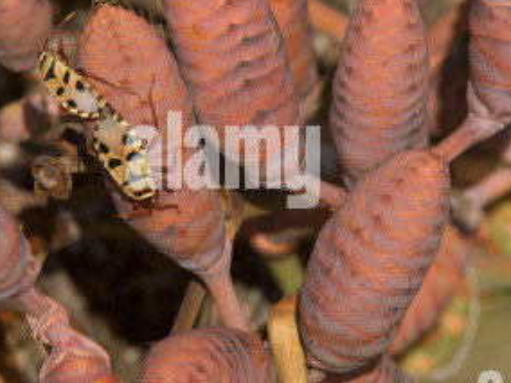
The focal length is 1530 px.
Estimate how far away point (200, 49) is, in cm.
20.6
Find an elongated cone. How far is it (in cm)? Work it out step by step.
Pixel: (166, 150)
Endpoints: (108, 6), (231, 326)
Size in pixels = sqrt((231 - 108)^2 + (326 - 6)^2) = 343 px
Physical size ≈ 4.7 cm
Distance = focal length * physical size / size in pixels = 1530 * 4.7 / 343 = 21.0 cm
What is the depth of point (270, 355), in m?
0.223
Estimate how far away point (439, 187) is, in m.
0.196
